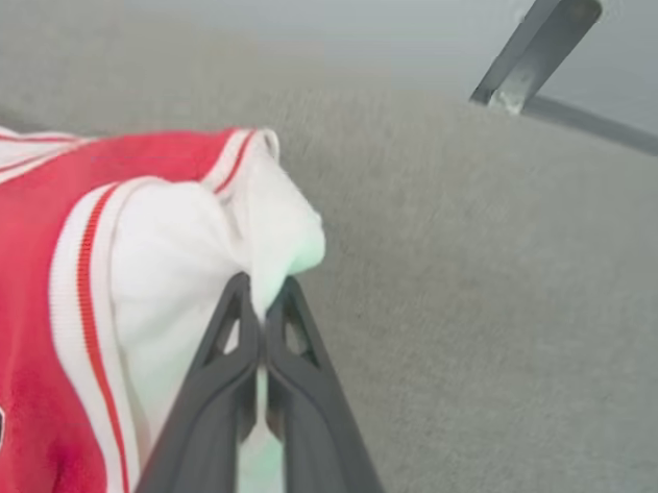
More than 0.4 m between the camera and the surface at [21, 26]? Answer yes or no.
No
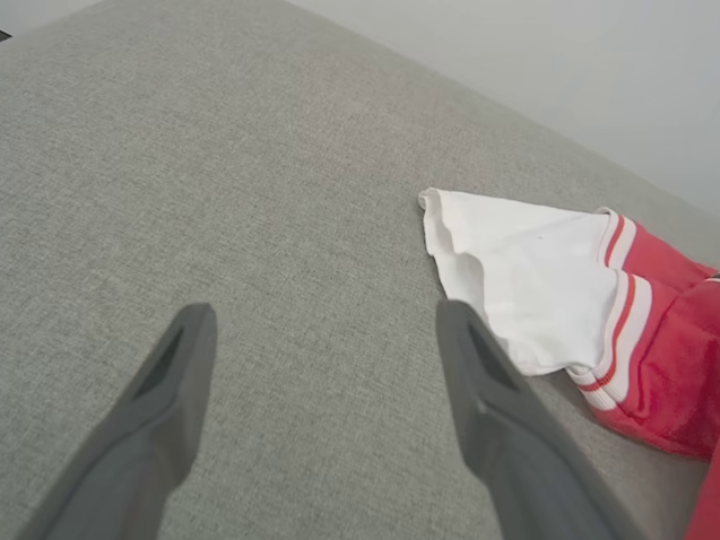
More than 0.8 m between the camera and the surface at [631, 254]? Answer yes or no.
No
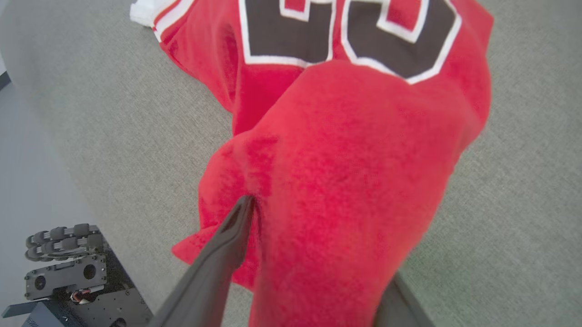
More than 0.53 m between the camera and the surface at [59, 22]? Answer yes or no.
No
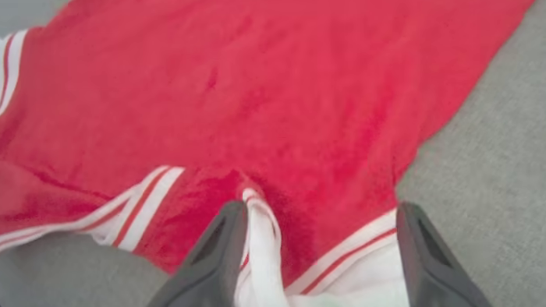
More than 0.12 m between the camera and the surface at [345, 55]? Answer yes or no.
Yes
